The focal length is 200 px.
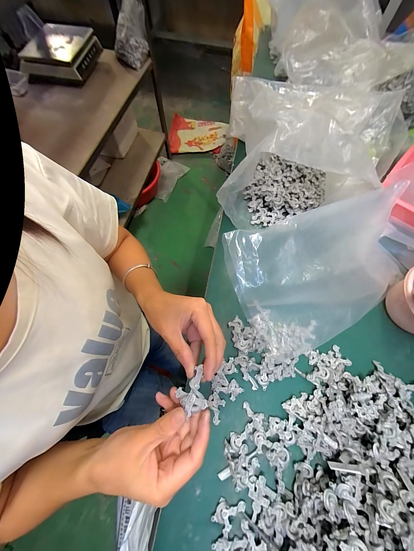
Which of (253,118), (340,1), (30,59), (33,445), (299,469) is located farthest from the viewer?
(30,59)

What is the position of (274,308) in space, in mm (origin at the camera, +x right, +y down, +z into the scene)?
(136, 66, 406)

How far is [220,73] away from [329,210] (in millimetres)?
2508

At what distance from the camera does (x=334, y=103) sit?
1.787 feet

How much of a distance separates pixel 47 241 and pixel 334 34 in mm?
1027

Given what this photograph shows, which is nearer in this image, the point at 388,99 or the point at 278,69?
the point at 388,99

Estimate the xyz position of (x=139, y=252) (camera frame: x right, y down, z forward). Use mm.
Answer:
(-128, -43, 384)

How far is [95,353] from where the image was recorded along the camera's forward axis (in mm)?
241

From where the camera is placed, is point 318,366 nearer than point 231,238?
No

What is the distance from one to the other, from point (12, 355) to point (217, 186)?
146.5 cm

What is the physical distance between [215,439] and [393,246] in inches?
22.22

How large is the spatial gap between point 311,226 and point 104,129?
992 millimetres

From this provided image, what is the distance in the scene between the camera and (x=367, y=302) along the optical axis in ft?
1.338

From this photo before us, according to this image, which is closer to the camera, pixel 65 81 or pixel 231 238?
pixel 231 238

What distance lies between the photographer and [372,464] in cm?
29.4

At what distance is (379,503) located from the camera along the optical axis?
258mm

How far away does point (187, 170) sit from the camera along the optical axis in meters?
1.536

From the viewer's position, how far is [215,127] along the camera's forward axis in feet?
5.316

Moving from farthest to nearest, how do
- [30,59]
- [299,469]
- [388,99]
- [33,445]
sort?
1. [30,59]
2. [388,99]
3. [299,469]
4. [33,445]

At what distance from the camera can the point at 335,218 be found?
1.150ft

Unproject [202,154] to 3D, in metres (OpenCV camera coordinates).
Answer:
(-0.033, -0.947, 1.580)

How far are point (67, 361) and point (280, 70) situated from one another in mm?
1053

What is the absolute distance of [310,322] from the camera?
1.360ft
